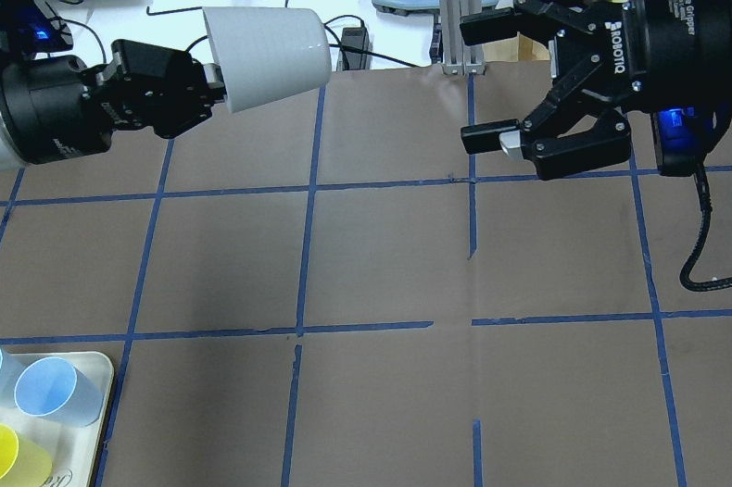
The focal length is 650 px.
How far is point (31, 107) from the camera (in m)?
0.472
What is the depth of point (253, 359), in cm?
87.9
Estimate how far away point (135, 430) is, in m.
0.843
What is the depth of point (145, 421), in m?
0.850
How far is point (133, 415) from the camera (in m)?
0.858
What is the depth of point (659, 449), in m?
0.800
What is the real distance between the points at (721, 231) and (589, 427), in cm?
34.9
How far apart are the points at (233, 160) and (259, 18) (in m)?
0.593
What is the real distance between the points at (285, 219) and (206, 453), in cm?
36.0
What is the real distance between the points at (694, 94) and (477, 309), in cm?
52.3
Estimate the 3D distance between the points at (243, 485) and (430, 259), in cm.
39.2
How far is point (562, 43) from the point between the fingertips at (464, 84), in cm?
6.9
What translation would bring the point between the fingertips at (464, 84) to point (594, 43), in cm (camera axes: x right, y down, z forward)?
8.2, -1.5, -2.9
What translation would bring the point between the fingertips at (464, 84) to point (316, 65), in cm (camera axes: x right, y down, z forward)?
-11.5, -4.0, 6.5
